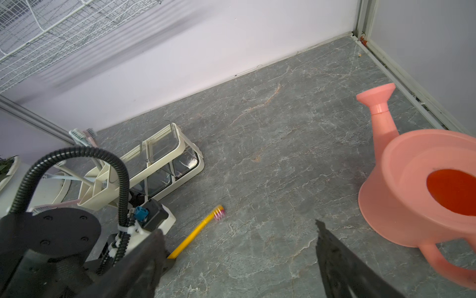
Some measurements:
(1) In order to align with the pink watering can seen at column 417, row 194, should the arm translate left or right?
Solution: From what I can see, right.
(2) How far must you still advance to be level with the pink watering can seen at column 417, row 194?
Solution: 0.06 meters more.
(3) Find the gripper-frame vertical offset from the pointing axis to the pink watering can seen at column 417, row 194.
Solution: The gripper should go 0.02 meters down.
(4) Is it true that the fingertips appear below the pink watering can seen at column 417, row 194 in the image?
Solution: Yes.
